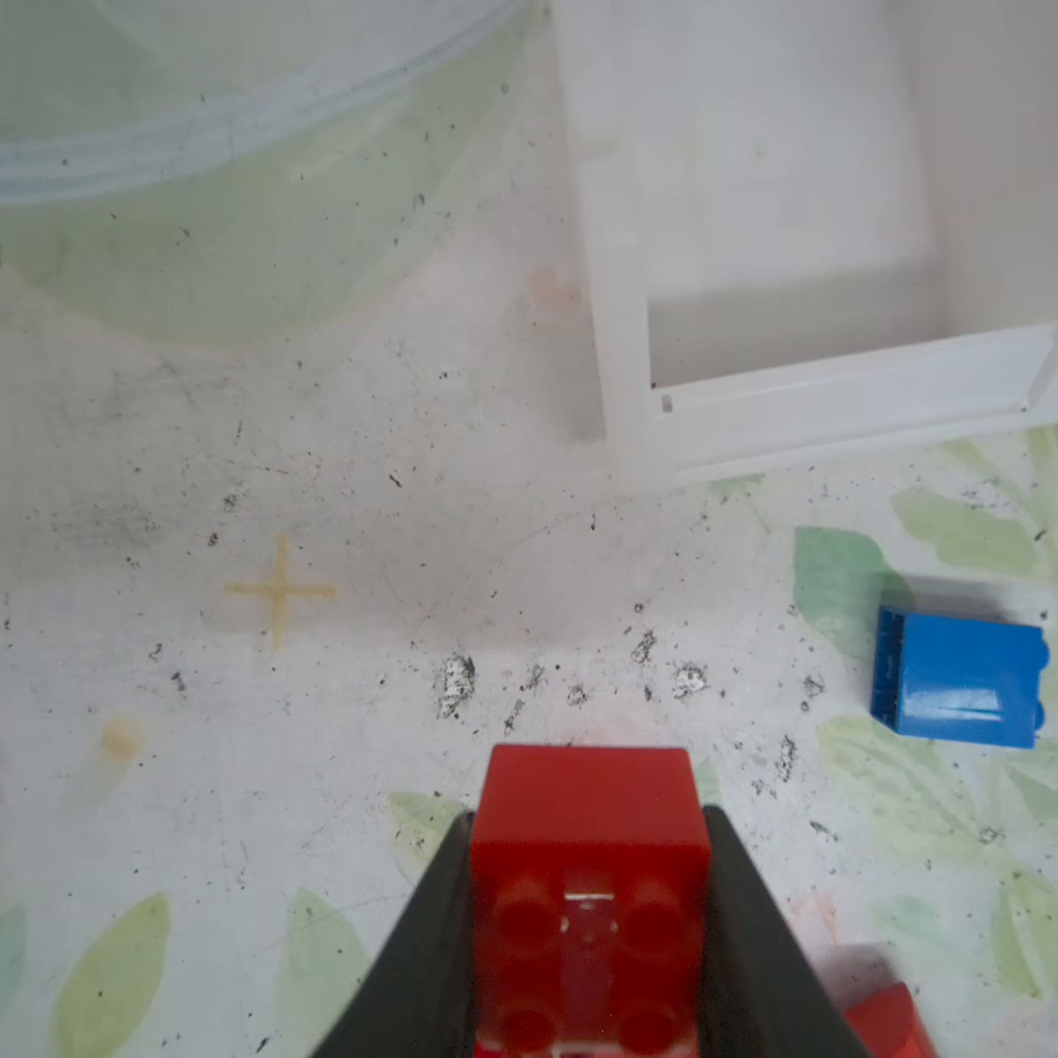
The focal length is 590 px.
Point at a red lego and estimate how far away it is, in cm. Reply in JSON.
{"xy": [589, 843], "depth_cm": 7.5}
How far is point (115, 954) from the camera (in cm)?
17.4
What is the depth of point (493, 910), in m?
0.08
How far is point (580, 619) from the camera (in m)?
0.18
